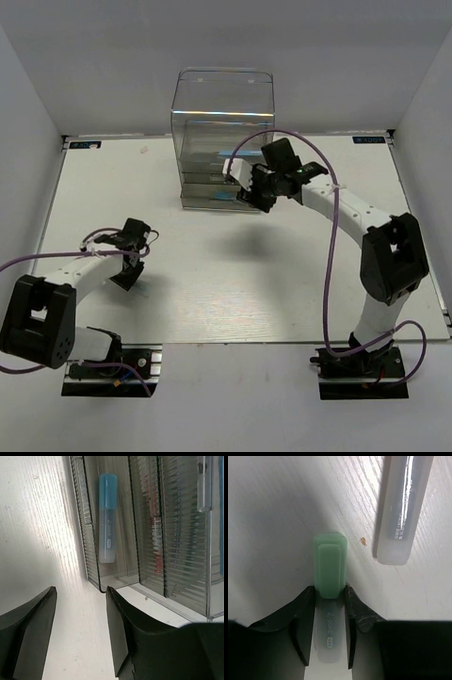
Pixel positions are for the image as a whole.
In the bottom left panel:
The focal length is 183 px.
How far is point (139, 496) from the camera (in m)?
0.193
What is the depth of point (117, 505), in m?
0.263
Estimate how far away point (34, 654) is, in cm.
9.2
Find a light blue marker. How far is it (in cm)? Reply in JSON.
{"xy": [107, 516], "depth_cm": 24.6}
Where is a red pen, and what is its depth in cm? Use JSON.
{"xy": [156, 542], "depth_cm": 18.3}
